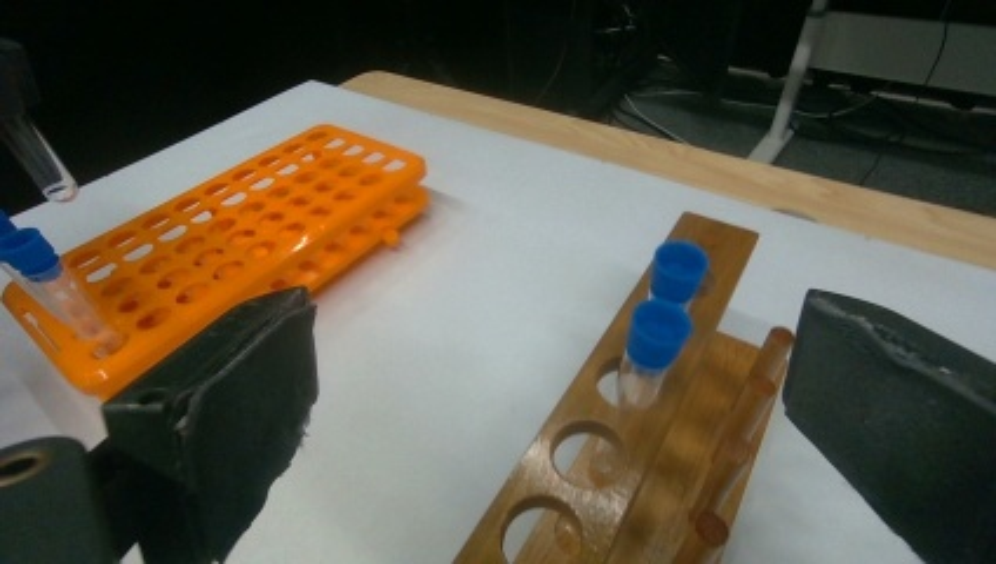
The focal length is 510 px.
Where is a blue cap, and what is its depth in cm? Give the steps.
Position in the image: (661, 323)
Endpoints: (652, 368), (667, 302)
Apparent size = √((667 − 652)² + (368 − 302)²) = 68 px
True size ≈ 1.9 cm
Distance = focal length × true size / apparent size = 510 × 1.9 / 68 = 14.2 cm
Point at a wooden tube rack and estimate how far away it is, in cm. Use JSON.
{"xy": [621, 520], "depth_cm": 14.3}
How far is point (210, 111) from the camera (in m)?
1.18
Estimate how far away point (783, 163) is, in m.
1.55
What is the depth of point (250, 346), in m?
0.07
